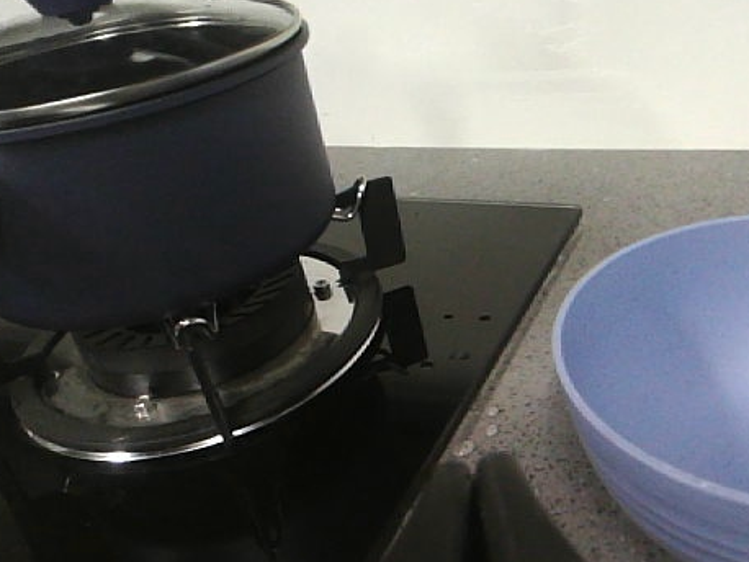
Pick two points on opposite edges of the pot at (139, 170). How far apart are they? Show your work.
Physical size: about 13.3 cm
Opposite edges: (106, 7), (159, 318)
Size in the image = sqrt((159 - 106)^2 + (318 - 7)^2) = 315 px
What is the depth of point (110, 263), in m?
0.289
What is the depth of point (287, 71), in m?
0.314
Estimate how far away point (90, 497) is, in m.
0.316
